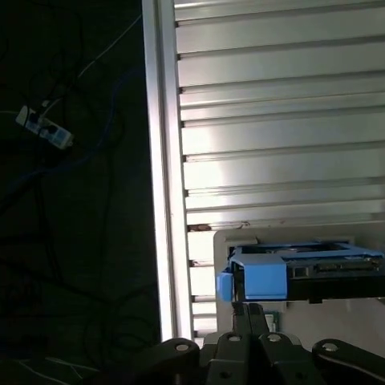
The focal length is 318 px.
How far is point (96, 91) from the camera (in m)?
1.23
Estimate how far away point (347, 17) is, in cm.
35.6
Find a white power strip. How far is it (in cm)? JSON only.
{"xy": [44, 129], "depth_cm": 120.9}
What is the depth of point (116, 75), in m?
1.23
